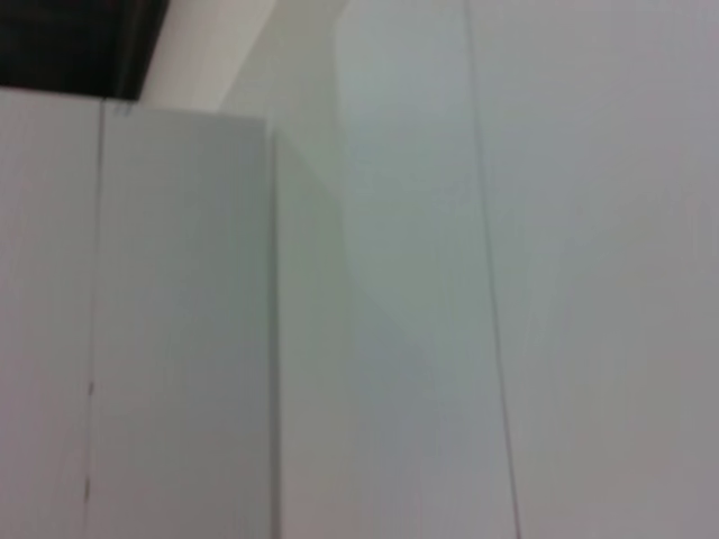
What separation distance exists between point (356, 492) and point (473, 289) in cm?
40.3

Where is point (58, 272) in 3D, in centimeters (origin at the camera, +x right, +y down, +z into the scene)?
(-61.1, 0.0, 136.1)

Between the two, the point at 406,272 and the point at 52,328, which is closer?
the point at 406,272

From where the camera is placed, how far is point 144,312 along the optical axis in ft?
4.558

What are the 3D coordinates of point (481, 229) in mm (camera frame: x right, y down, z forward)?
(131, -49, 777)

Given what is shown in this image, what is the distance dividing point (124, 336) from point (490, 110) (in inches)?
35.92

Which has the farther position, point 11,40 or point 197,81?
point 11,40

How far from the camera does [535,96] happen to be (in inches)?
27.99

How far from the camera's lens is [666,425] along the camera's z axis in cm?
55.1

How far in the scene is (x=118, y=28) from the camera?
3266mm

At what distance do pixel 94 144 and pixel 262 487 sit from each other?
0.796 meters

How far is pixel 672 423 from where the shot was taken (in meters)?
0.547

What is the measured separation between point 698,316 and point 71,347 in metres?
1.157

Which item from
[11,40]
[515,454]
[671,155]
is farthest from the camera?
[11,40]

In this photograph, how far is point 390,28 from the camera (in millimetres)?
1006

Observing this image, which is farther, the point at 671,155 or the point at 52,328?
the point at 52,328

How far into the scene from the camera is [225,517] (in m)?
1.323

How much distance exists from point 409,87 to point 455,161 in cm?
17.2

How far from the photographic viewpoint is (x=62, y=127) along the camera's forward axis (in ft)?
4.715

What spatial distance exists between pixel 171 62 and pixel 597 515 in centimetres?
238.8

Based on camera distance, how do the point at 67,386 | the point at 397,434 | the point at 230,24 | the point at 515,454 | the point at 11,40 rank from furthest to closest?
the point at 11,40 → the point at 230,24 → the point at 67,386 → the point at 397,434 → the point at 515,454

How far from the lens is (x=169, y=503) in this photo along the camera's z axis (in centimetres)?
130.2

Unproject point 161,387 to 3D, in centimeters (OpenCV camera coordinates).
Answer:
(-40.9, 23.0, 135.8)
